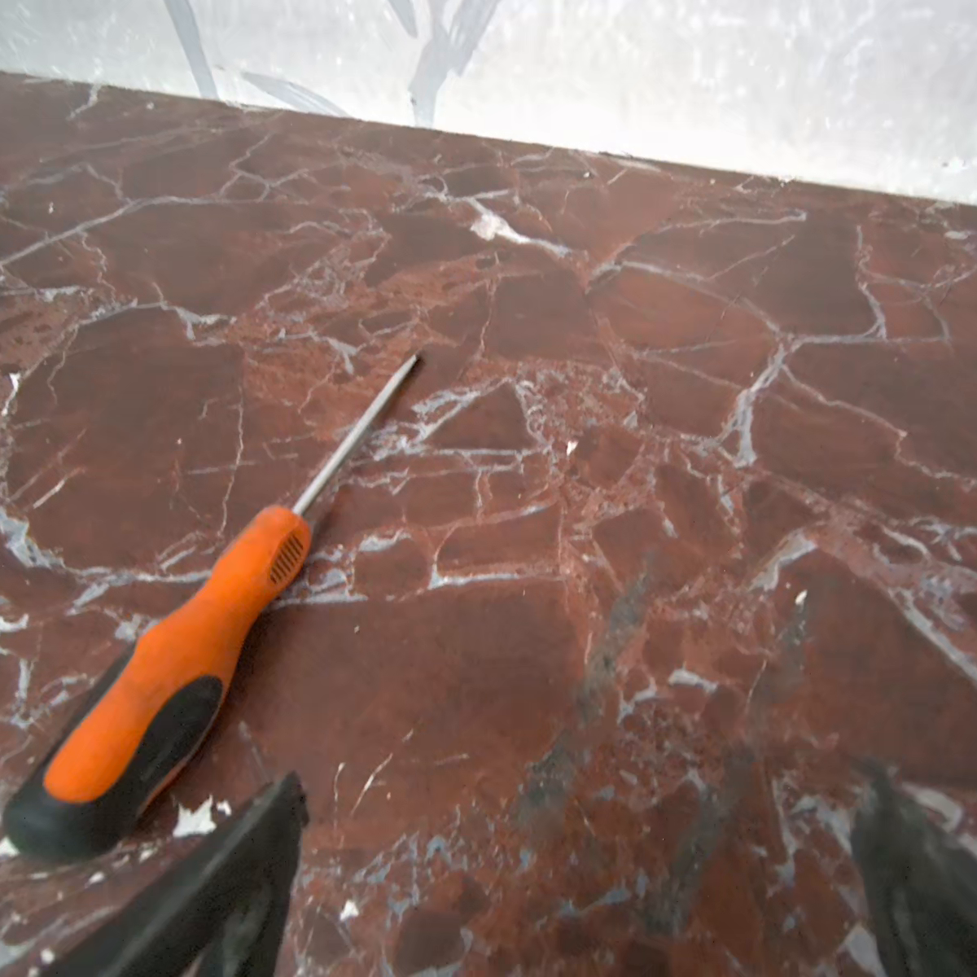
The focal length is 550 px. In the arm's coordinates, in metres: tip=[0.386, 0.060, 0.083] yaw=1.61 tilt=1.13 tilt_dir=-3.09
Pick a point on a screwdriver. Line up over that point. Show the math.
Screwdriver: pixel (146, 714)
Where the gripper would land: (570, 860)
Offset right in the picture ≈ -0.115 m
Offset up in the picture ≈ 0.031 m
Picture right, in the arm's axes = (cos(yaw), sin(yaw)) = (cos(1.61), sin(1.61)) = (-0.039, 0.999)
Picture up, in the arm's axes = (-sin(yaw), cos(yaw)) = (-0.999, -0.039)
Move = offset right * picture right + offset up * picture up = -0.115 * (-0.039, 0.999) + 0.031 * (-0.999, -0.039) = (-0.026, -0.116) m
New position = tip + move = (0.386, 0.060) + (-0.026, -0.116) = (0.360, -0.056) m
Distance to move = sqrt((-0.026)^2 + (-0.116)^2) = 0.119 m
Lined up before moving (within 0.02 m)? 0.119 >= 0.02, so no
